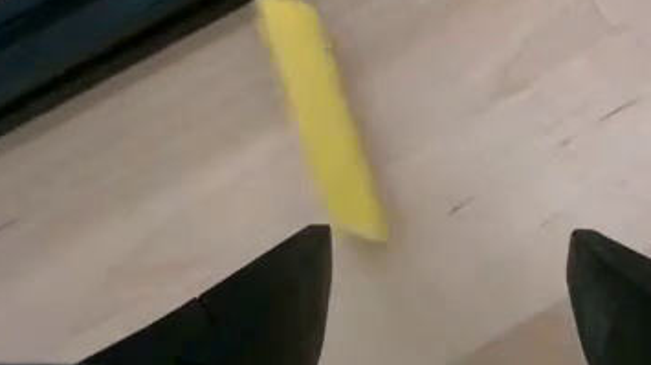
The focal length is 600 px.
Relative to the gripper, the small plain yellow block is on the left.
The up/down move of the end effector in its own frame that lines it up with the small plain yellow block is 0.6 inches up.
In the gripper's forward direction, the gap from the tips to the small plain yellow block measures 1.5 inches.
